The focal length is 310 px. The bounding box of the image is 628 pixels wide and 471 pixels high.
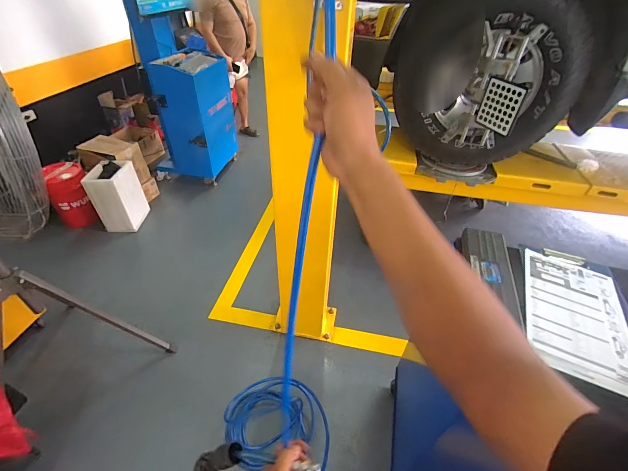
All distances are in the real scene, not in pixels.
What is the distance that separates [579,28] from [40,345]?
8.967 ft

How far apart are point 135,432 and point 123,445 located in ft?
0.196

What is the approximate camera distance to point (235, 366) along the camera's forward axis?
66.74 inches

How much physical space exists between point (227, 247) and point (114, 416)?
141.7cm

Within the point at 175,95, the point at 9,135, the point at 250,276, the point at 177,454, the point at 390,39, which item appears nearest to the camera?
the point at 9,135

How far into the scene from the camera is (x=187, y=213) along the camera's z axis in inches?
106.37

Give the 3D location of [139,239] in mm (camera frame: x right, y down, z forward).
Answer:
(-1304, 27, 2295)

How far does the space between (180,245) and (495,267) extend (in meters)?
2.284

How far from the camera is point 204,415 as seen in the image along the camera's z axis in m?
1.582

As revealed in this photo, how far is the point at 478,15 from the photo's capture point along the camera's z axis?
116.7cm

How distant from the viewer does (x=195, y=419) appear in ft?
5.138

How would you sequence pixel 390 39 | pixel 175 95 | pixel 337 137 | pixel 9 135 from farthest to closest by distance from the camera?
1. pixel 175 95
2. pixel 390 39
3. pixel 9 135
4. pixel 337 137

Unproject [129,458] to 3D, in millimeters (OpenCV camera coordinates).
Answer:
(-847, 1020, 1409)

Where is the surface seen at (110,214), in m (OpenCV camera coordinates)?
(-1.427, -0.144, 2.156)

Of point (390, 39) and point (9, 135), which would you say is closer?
point (9, 135)

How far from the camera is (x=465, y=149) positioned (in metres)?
1.495

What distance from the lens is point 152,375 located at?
158.3 cm

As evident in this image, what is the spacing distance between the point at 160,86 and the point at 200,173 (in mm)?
710

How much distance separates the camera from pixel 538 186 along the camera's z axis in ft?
5.064

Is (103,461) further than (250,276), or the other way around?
(250,276)

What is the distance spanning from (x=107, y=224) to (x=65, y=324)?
80.1 centimetres

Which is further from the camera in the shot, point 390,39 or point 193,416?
point 193,416

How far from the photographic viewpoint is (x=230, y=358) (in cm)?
170.2
